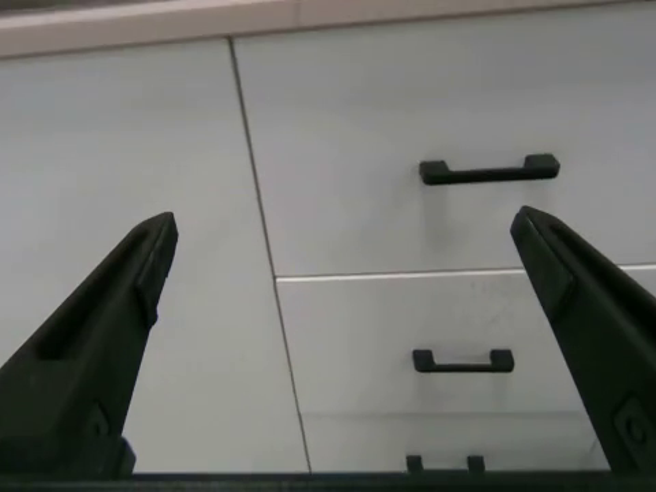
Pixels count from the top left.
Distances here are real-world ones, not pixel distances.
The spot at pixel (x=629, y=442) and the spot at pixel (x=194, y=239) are 14.6 inches apart.
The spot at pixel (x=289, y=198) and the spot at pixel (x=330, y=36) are 5.2 inches apart.
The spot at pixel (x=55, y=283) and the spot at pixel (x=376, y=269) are 12.6 inches apart.
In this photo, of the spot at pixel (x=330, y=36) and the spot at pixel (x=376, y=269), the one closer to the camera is the spot at pixel (x=330, y=36).
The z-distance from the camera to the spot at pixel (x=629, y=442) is 3.3 inches.
